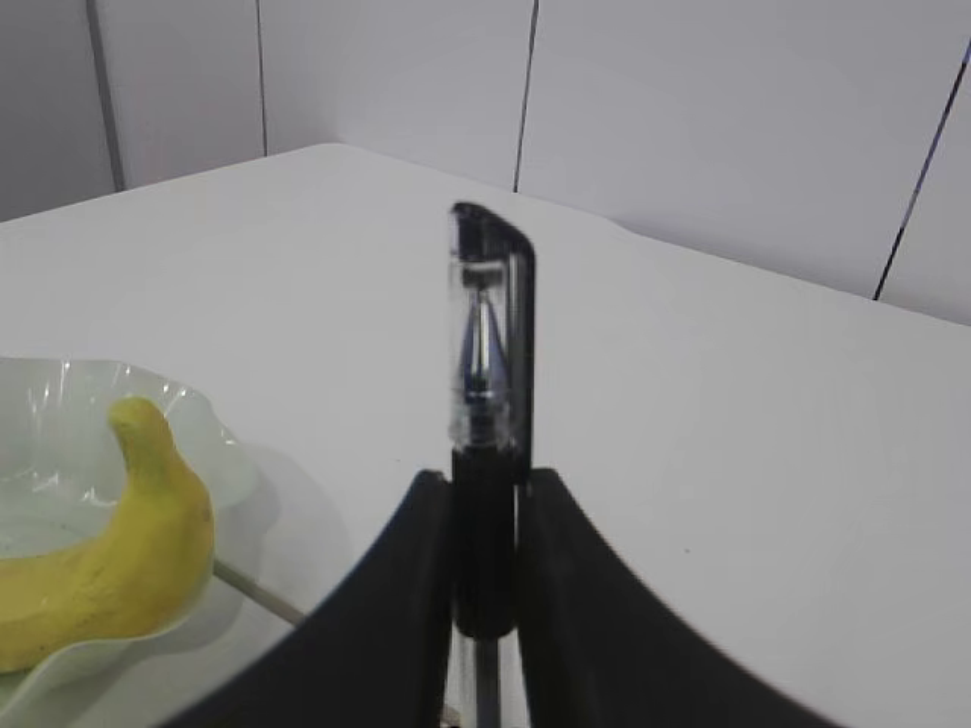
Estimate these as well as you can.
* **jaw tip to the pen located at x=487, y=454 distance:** 1.3 centimetres
